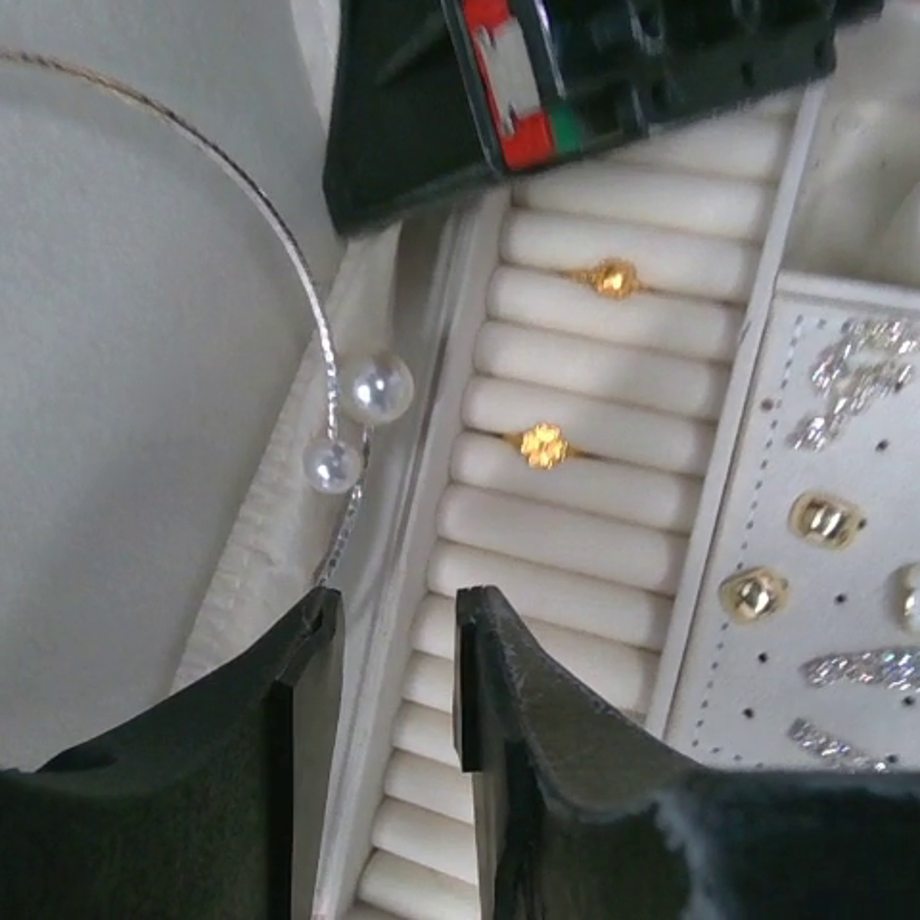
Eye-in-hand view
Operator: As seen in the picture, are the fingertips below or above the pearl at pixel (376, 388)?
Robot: Below
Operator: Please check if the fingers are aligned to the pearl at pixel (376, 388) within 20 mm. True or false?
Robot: True
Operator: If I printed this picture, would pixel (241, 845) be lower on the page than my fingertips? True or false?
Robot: True
